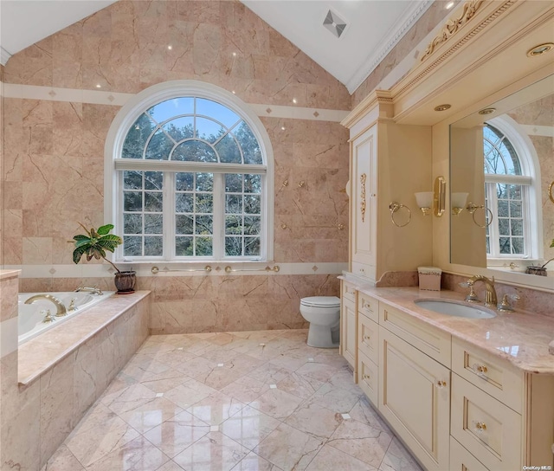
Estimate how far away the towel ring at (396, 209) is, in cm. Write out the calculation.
Opposite edges: (399, 202), (399, 227)
Actual size ≈ 18.8 cm
Size in the image = 227 − 202 = 25 px
Focal length ≈ 290 px
Distance = focal length × actual size ÷ size in the image = 290 × 18.8 ÷ 25 = 218.1 cm
